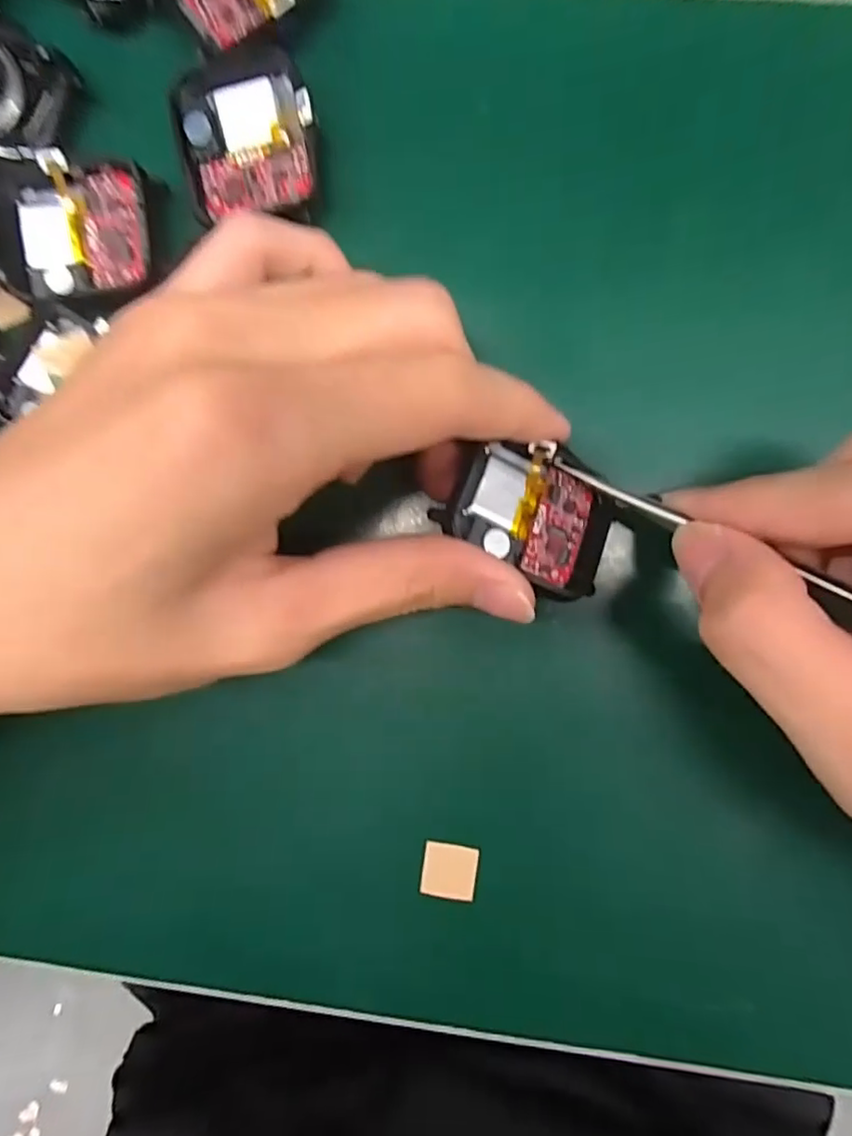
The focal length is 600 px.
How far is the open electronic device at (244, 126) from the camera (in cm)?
16.3
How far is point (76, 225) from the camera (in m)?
0.162
